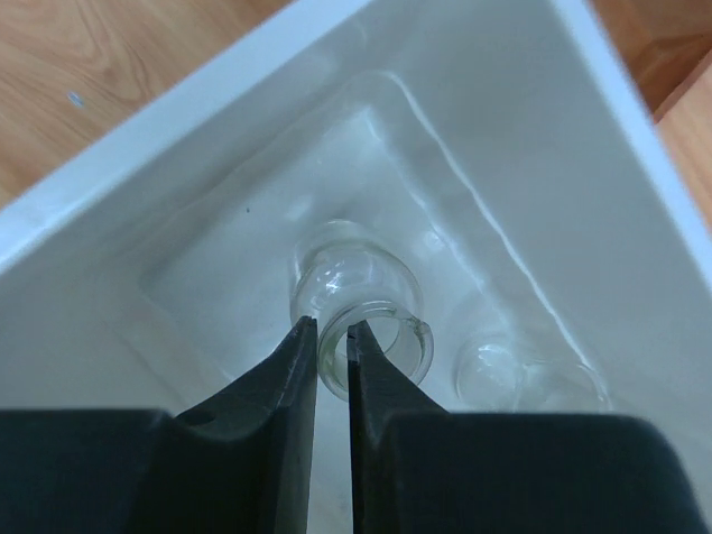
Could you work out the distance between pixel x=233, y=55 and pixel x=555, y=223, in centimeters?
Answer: 16.2 centimeters
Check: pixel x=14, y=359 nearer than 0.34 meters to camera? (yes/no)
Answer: Yes
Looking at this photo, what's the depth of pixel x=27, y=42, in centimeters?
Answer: 23.1 centimeters
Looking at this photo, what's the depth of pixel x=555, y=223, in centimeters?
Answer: 22.1 centimeters
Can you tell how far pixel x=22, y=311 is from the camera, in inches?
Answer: 5.6 inches
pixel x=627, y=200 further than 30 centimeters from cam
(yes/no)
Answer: No
